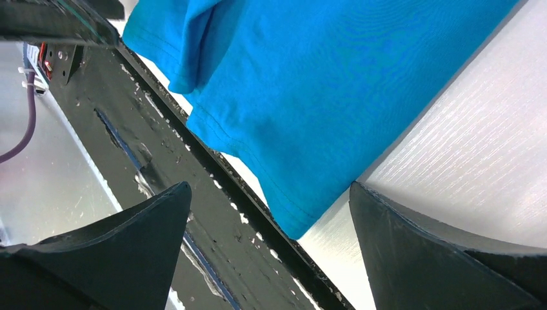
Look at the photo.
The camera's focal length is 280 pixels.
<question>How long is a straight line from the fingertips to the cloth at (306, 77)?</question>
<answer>The gap is 66 mm.</answer>
